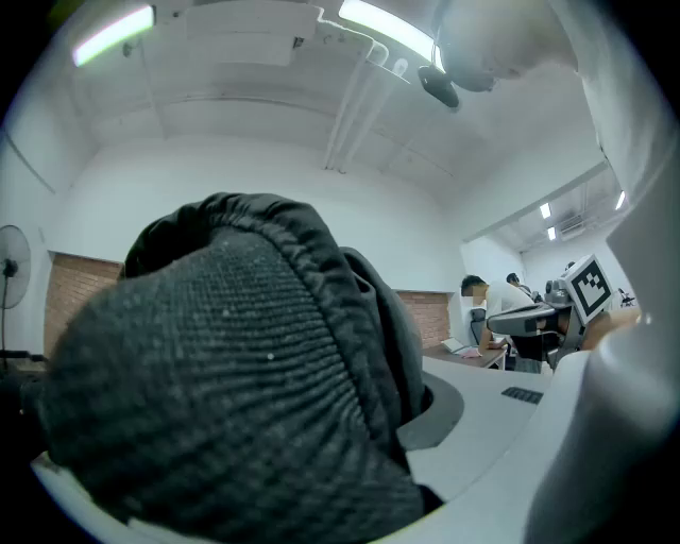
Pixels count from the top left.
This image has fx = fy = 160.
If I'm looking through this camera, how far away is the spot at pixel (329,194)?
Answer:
1.52 meters.
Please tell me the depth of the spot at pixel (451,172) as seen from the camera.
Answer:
1.90 meters.
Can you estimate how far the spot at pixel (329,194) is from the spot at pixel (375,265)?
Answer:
0.83 meters.
